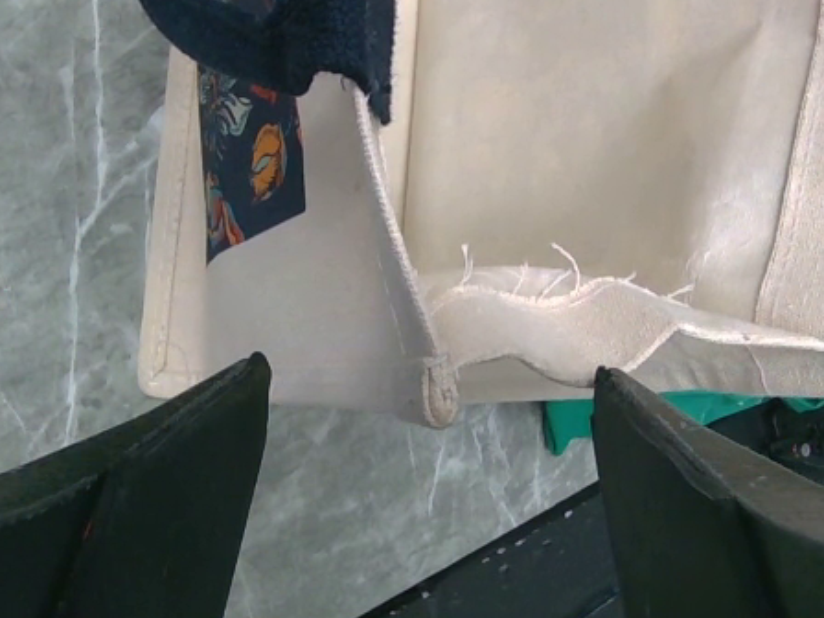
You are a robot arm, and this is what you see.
- Operator question: is the bag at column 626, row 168 to the gripper's left in this view? Write 1 for yes and 0 for no.
- 0
- How far is it, along the gripper's heading, from the fingertips to the bag? Answer in m. No need to be exact.
- 0.14 m
